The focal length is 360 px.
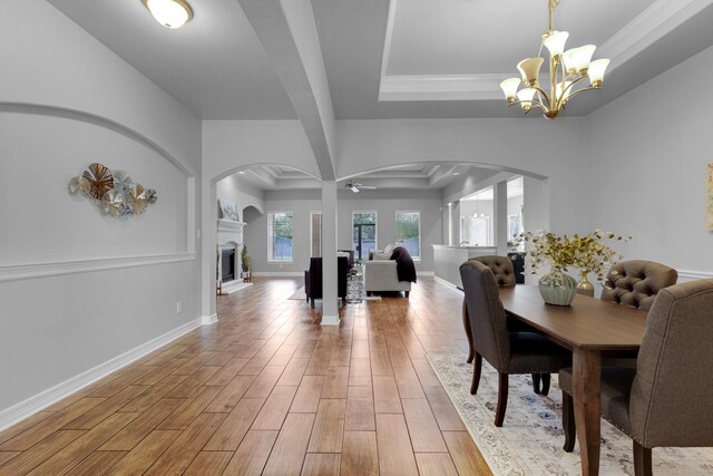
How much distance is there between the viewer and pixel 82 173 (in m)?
2.91

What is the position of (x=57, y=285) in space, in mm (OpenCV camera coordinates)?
(-2178, 349, 2627)

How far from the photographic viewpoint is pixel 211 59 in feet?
10.7

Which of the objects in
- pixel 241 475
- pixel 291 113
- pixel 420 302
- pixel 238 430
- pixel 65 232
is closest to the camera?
pixel 241 475

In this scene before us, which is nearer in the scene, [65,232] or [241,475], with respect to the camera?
[241,475]

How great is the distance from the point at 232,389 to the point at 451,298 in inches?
197

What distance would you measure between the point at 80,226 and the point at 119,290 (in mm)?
691

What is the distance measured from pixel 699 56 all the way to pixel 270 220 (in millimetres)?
10047

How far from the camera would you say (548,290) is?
2311mm

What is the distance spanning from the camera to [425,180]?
10.5 m

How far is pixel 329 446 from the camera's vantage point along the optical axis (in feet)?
6.57

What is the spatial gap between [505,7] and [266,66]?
209 centimetres

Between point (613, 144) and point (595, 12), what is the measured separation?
1842mm

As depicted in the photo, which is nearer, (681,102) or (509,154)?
(681,102)

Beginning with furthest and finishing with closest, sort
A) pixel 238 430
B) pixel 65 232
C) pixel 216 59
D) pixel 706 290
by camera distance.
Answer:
pixel 216 59 > pixel 65 232 > pixel 238 430 > pixel 706 290

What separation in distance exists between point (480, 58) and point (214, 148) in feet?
11.3

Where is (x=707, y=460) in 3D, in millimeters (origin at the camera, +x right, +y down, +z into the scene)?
(1782, 1129, 1829)

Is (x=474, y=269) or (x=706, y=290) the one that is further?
(x=474, y=269)

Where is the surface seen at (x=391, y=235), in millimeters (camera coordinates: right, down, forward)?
(1097, -70, 11281)

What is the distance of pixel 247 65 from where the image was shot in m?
3.35

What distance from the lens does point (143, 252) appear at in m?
3.69

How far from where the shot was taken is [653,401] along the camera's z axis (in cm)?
131

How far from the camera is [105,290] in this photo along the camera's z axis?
3.10 m
